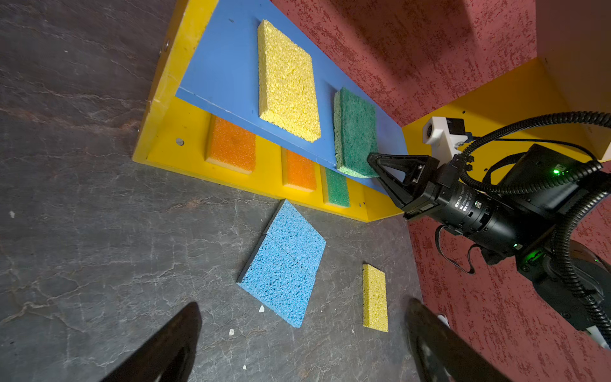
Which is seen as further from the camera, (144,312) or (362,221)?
(362,221)

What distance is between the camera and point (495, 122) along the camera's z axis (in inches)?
16.18

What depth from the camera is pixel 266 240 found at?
0.330 meters

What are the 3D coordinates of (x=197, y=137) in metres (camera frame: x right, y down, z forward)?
(-0.149, -0.069, 0.303)

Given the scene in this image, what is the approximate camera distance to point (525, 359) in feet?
1.775

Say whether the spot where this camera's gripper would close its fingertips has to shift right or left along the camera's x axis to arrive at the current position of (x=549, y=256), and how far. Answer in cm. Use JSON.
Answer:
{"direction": "right", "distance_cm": 25.6}

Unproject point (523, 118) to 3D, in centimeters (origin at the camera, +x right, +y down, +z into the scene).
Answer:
(39.3, -11.9, 38.1)

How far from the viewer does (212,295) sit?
26.9 centimetres

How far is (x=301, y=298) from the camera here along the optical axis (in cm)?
34.3

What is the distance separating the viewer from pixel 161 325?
8.94 inches

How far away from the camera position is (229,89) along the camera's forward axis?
0.199 m

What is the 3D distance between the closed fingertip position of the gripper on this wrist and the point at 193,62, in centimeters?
19.7

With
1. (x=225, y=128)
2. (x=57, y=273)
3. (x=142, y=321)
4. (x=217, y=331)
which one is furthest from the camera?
(x=225, y=128)

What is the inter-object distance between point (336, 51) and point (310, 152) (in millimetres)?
365

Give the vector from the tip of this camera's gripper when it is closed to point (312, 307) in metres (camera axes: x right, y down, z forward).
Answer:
(0.016, 0.139, 0.276)

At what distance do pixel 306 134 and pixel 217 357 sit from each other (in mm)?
265

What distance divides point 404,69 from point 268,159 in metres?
0.430

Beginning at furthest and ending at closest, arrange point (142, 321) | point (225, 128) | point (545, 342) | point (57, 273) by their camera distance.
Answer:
point (545, 342), point (225, 128), point (142, 321), point (57, 273)

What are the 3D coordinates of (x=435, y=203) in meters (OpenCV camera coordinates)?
(0.153, 0.015, 0.249)

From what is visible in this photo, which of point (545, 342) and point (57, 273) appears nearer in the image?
point (57, 273)

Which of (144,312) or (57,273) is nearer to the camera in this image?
(57,273)

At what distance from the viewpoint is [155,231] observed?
0.813ft

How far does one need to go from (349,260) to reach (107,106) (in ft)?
1.534

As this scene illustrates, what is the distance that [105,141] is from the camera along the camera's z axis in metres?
0.240

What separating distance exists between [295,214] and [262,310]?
15.2 centimetres

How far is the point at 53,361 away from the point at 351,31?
0.617 meters

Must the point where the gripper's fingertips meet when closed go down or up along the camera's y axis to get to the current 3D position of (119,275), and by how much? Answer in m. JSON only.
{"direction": "down", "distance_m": 0.030}
